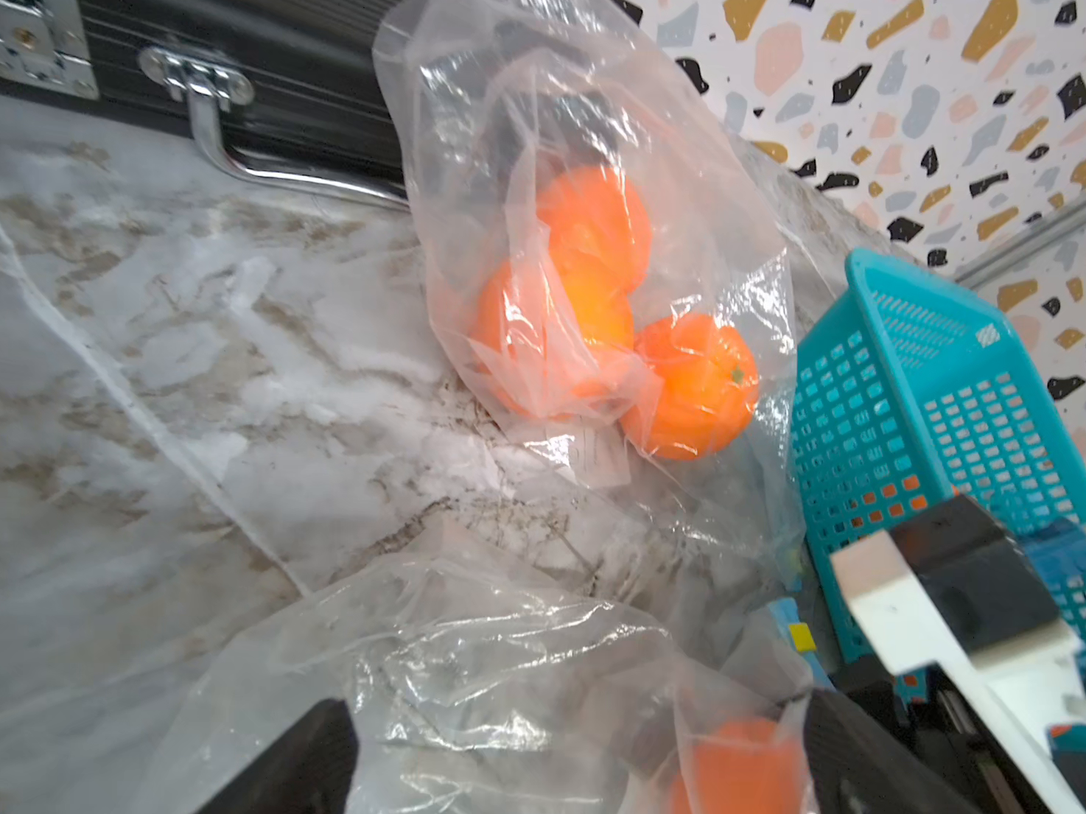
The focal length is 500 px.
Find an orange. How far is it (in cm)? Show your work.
Pixel: (699, 355)
Endpoints: (681, 459), (706, 315)
Span in the image = √((706 - 681)² + (459 - 315)²) = 146 px
Real span ≈ 7.0 cm
Distance from the camera = focal length · real span / span in the image = 500 · 7.0 / 146 = 24.0 cm
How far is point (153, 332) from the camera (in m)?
0.183
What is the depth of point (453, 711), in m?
0.191
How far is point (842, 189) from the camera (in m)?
0.644
